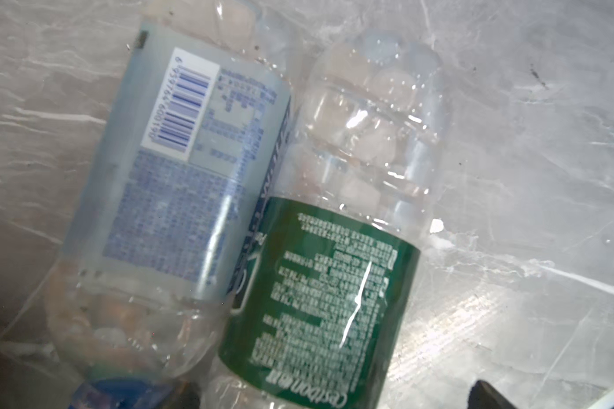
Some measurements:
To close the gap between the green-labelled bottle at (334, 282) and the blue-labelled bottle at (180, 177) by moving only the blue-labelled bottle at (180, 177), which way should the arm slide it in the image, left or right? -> right
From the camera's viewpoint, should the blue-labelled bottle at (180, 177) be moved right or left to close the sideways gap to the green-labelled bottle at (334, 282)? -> right
